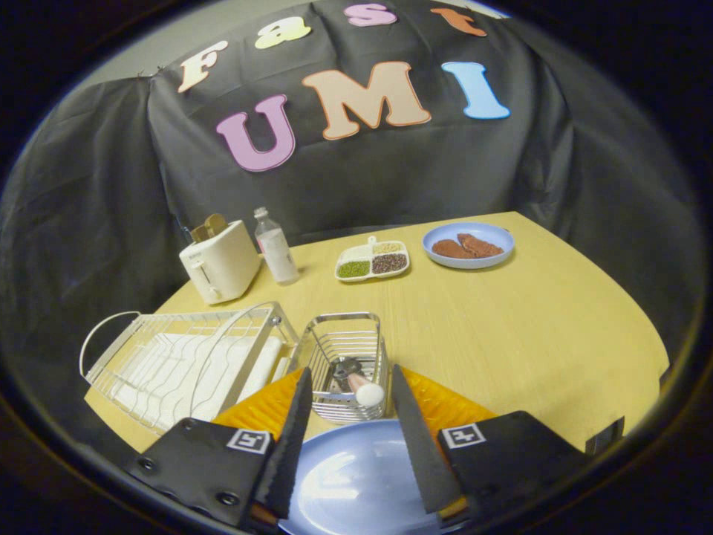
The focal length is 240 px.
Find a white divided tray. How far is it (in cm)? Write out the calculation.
Position in the image: (365, 253)
Edges: (336, 262), (408, 253)
Size in the image = sqrt((408 - 336)**2 + (262 - 253)**2) = 73 px
Real size ~ 15.5 cm
Depth = focal length * real size / size in the image = 240 * 15.5 / 73 = 51.0 cm
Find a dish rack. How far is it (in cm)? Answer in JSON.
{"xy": [186, 362], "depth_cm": 34.3}
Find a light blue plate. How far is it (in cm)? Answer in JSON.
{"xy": [490, 232], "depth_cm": 47.1}
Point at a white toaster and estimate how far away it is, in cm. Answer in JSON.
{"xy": [219, 258], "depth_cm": 48.2}
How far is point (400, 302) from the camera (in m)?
0.382
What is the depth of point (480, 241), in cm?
45.0
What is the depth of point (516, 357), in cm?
22.7
